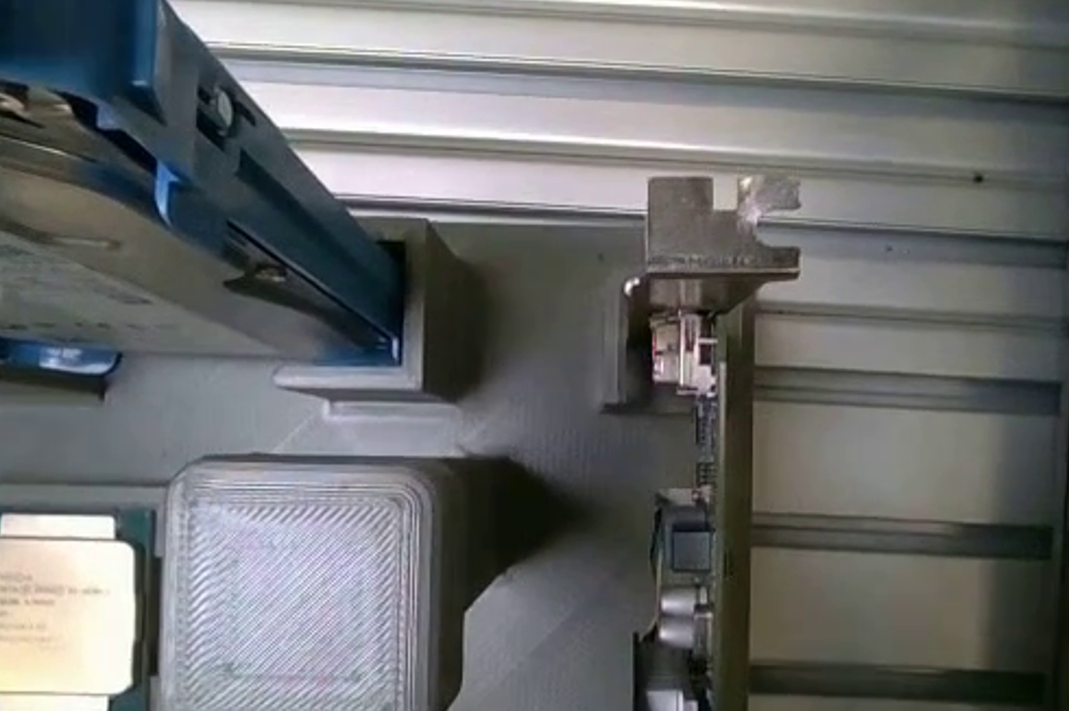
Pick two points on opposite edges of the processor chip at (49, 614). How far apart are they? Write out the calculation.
Actual size ≈ 3.7 cm
Edges: (48, 693), (51, 538)
Size in the image = sqrt((51 - 48)^2 + (693 - 538)^2) = 155 px
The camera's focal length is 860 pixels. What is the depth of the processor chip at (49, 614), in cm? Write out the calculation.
Depth = focal length * actual size / size in the image = 860 * 3.7 / 155 = 20.5 cm
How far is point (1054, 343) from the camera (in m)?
0.23
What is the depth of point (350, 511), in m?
0.08
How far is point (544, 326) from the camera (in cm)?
22.8
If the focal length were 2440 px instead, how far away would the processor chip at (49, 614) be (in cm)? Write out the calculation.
Depth = focal length * actual size / size in the image = 2440 * 3.7 / 155 = 58.2 cm
